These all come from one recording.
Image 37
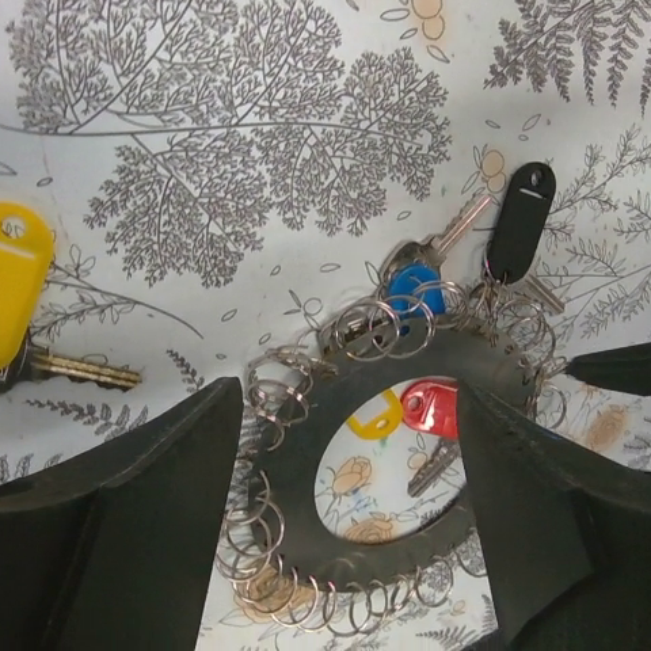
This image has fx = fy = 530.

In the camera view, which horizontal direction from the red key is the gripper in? left
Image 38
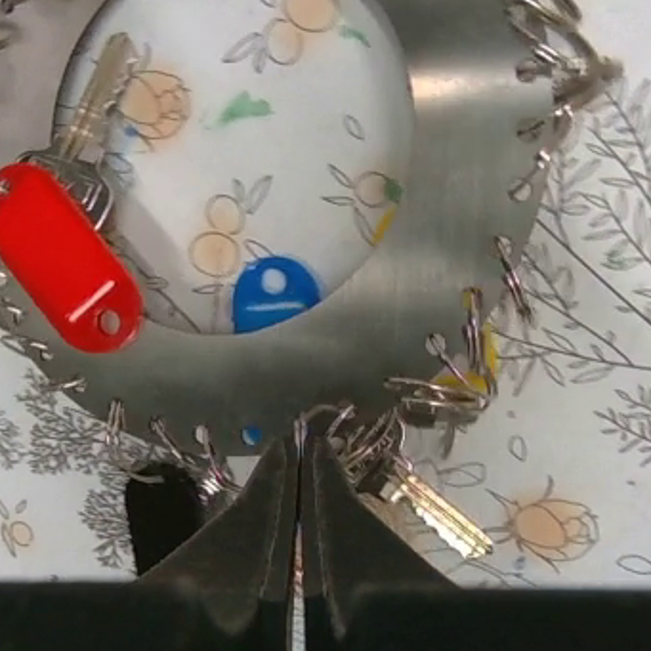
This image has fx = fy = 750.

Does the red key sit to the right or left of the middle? left
